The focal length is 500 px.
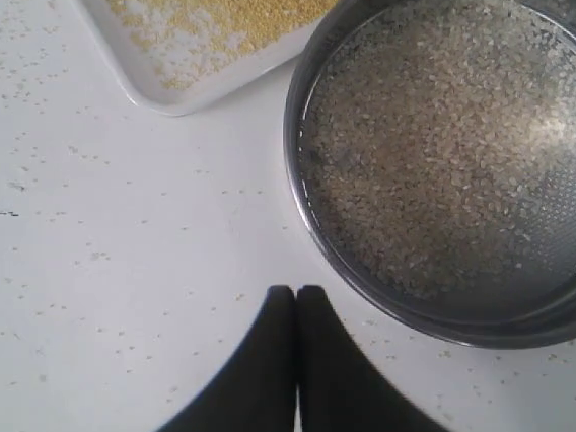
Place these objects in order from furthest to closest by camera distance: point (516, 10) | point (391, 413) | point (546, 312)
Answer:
1. point (516, 10)
2. point (546, 312)
3. point (391, 413)

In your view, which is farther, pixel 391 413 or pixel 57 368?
pixel 57 368

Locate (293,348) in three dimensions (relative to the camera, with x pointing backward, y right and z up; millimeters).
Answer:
(-91, 1, -24)

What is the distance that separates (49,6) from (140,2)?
0.06 m

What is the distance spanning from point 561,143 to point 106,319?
0.27 m

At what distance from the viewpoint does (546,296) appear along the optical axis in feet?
0.90

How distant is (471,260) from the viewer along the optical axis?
0.904ft

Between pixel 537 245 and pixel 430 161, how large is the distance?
7.4cm

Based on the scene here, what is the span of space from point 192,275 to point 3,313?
0.10 meters

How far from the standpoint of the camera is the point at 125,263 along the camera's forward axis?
0.28m

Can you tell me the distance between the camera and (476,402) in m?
0.27

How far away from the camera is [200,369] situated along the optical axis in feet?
0.90

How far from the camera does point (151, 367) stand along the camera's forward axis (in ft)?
0.90

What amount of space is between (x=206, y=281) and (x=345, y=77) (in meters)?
0.14

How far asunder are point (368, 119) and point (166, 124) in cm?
11.7

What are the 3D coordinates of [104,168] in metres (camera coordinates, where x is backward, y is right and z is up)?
(-0.287, -0.105, 0.027)

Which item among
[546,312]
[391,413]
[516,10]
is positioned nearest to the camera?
[391,413]

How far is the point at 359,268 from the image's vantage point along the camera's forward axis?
270mm

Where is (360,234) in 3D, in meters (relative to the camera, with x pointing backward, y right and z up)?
(-0.275, 0.040, -0.010)

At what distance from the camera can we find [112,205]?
0.932 feet

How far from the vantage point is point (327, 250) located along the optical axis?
0.779 feet

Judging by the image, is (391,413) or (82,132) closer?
(391,413)

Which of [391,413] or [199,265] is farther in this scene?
[199,265]
